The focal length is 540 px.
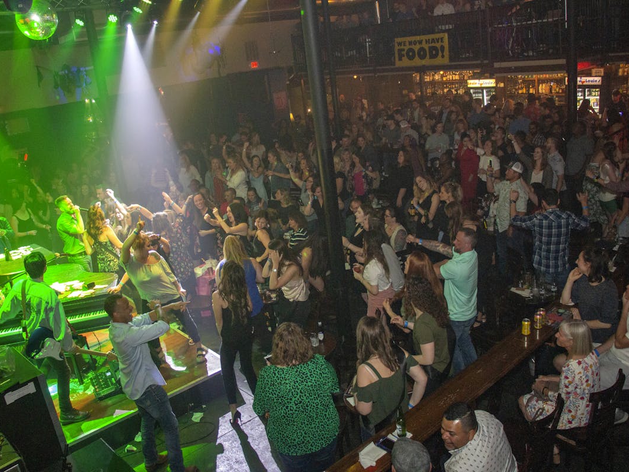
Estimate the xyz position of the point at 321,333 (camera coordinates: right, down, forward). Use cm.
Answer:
(6, 87, 481)

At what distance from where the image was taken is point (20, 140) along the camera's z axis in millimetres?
12497

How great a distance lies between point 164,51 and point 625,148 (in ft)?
38.2

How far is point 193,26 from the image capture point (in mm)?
15143

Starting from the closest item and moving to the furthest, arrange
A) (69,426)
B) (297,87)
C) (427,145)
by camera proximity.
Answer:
(69,426) → (427,145) → (297,87)

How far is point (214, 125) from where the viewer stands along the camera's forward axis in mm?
16285

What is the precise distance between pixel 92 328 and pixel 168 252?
121cm

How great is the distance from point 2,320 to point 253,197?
12.1 ft

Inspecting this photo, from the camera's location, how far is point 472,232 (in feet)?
15.1

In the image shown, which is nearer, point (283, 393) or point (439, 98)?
point (283, 393)

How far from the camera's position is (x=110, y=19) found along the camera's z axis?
9.21 meters

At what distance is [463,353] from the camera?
15.8 ft

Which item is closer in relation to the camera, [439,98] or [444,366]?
[444,366]

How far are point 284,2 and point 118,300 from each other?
15823 mm

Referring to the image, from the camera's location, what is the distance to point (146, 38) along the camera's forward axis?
1424 cm

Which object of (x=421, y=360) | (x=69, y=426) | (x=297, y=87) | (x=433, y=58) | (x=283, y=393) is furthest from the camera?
(x=297, y=87)

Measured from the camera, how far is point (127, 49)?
13.9m

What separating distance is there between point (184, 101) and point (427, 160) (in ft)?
27.7

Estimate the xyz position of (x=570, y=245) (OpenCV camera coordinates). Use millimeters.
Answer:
(3355, 128, 7033)

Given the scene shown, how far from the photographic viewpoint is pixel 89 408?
16.0 ft

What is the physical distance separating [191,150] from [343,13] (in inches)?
390

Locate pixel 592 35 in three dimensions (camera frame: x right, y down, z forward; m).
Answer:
(5.15, -3.71, 9.92)

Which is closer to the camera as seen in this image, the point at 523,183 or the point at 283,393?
the point at 283,393
